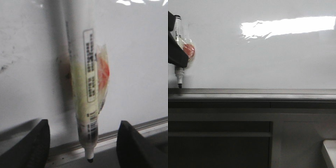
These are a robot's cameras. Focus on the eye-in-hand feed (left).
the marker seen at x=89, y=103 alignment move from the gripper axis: right by 0.003m, then up by 0.022m
